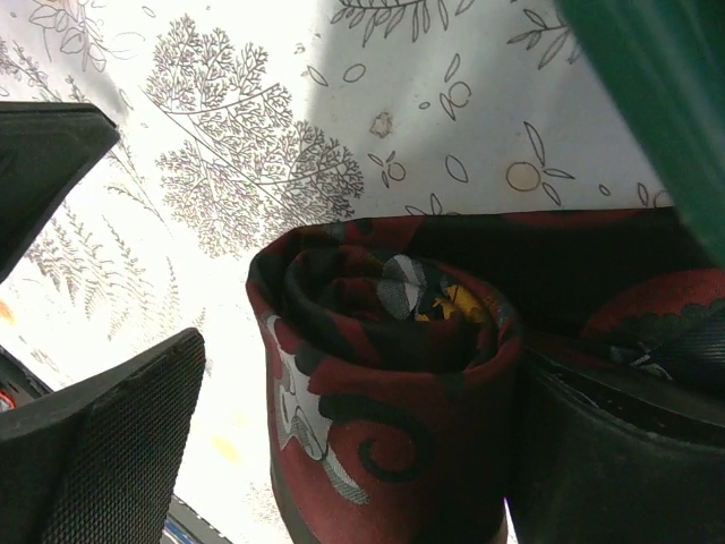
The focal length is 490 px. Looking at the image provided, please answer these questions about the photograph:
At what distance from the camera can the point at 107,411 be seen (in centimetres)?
8.6

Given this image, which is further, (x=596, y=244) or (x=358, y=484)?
(x=596, y=244)

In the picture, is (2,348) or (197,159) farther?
(2,348)

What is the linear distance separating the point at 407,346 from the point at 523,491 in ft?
0.140

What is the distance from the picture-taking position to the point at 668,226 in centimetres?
11.5

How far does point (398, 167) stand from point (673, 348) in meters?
0.086

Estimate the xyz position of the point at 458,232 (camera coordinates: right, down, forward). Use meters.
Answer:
(0.027, -0.011, 0.140)

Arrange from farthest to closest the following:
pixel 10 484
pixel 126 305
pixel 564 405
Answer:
pixel 126 305 → pixel 564 405 → pixel 10 484

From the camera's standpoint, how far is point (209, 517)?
0.352m

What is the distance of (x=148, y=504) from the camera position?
4.11 inches

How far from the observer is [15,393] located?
1.340 feet

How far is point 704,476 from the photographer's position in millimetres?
57

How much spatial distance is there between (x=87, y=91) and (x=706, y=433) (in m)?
0.220

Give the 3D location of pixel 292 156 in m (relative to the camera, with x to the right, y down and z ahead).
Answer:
(-0.023, -0.037, 0.159)

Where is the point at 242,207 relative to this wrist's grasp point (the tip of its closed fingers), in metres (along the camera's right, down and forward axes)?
(-0.037, -0.044, 0.032)

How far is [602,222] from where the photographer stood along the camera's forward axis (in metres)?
0.121

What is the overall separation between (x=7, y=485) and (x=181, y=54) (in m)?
0.142

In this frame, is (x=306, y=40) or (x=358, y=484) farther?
(x=306, y=40)

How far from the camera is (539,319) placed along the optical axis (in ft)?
0.454

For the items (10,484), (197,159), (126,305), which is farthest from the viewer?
(126,305)

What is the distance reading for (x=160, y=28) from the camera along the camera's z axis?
15.9 cm

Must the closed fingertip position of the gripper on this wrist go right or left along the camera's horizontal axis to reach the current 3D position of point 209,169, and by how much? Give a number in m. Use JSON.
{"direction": "left", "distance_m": 0.050}

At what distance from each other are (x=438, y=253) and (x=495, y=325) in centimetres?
3.4

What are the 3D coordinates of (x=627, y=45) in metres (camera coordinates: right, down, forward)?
(0.055, -0.047, 0.104)

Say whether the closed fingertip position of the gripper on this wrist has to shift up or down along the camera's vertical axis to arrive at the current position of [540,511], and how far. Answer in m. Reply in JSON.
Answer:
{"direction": "down", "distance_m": 0.030}

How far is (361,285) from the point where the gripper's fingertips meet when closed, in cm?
2.3
